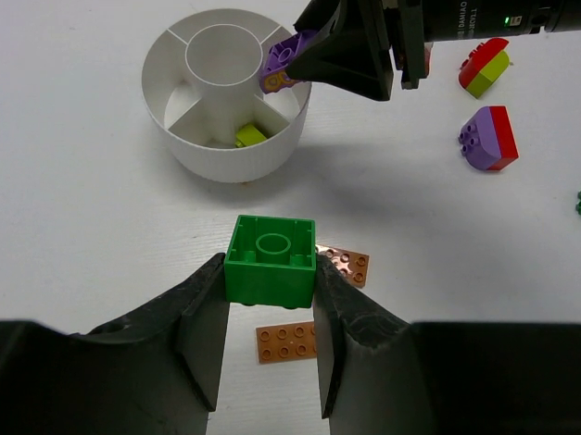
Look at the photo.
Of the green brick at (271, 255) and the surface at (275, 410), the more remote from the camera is the surface at (275, 410).
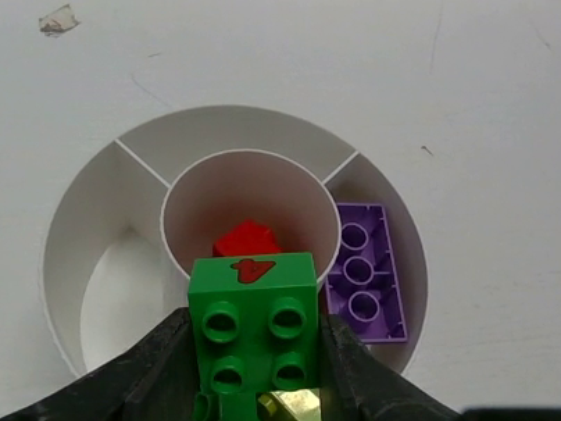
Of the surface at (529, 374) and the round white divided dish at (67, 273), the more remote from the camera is the surface at (529, 374).
